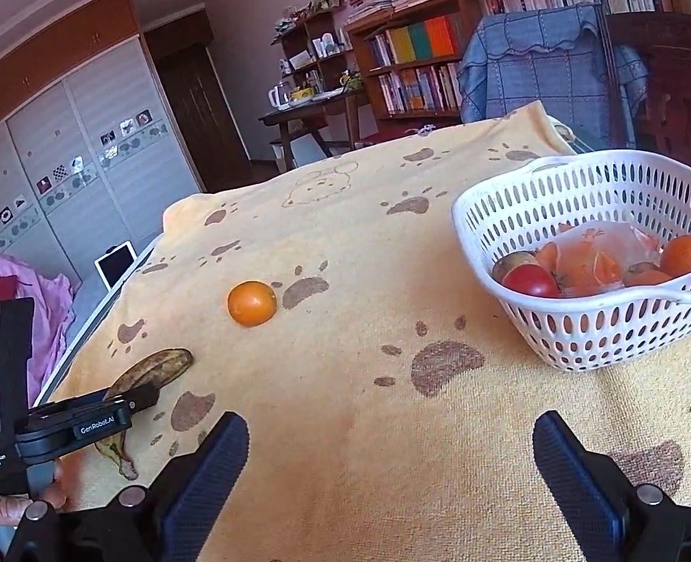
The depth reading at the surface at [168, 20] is 3.82m.
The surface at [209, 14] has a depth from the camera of 4.01m.
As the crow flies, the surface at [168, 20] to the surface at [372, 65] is 3.94m.
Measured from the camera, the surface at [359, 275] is 0.33m away.
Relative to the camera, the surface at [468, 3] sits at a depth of 1.12m.
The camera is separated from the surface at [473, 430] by 0.18m.
